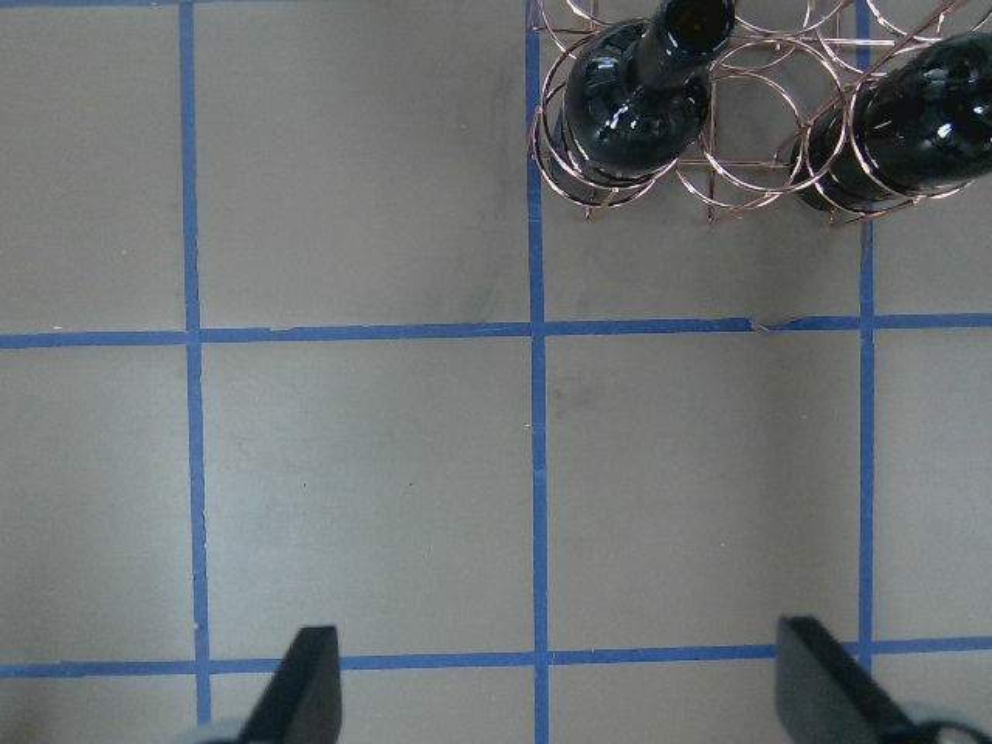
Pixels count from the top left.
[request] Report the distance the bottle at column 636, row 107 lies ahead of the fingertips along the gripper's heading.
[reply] Something like 18cm.
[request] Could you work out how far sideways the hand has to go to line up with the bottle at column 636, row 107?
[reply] Approximately 5cm to the right.
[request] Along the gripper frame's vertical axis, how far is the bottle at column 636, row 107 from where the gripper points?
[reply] Approximately 16cm up.
